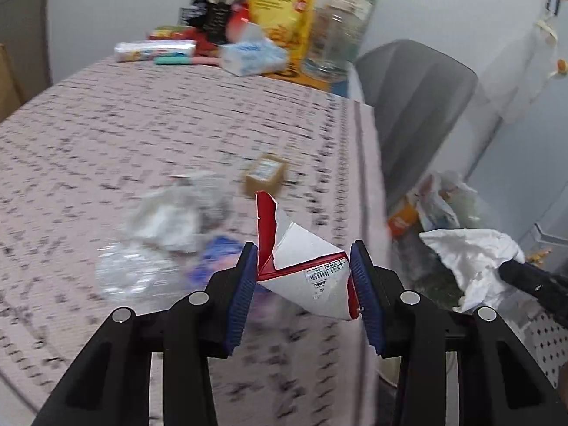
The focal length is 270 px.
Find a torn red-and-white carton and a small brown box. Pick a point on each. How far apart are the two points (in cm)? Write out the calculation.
Torn red-and-white carton: pixel (309, 271), depth ~ 12.3 cm
Small brown box: pixel (264, 174), depth ~ 26.3 cm
Gap in the image plane ~ 6.4 cm
Depth gap = 26.3 - 12.3 = 14.0 cm
Distance = sqrt(gap in the image plane**2 + depth gap**2) = sqrt(6.4**2 + 14.0**2) = 15.4 cm
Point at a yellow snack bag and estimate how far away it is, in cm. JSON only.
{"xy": [280, 16], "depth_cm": 61.5}
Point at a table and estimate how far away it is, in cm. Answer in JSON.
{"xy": [85, 128], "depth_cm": 29.2}
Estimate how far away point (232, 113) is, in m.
0.399
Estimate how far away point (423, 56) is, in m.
0.779
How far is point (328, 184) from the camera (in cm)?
32.3
